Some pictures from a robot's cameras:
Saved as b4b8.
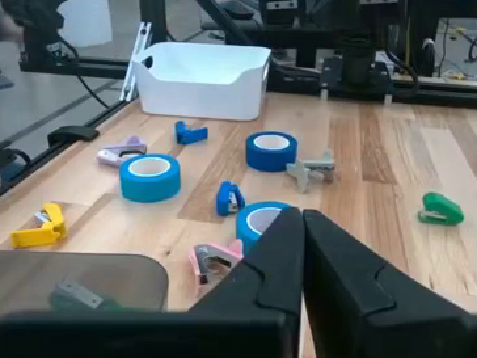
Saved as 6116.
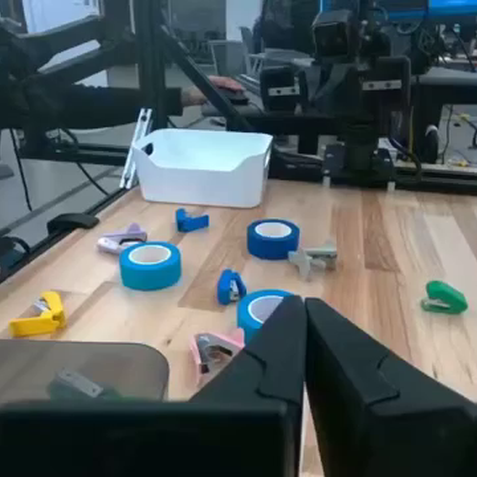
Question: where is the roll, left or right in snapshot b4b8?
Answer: left

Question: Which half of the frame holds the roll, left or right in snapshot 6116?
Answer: left

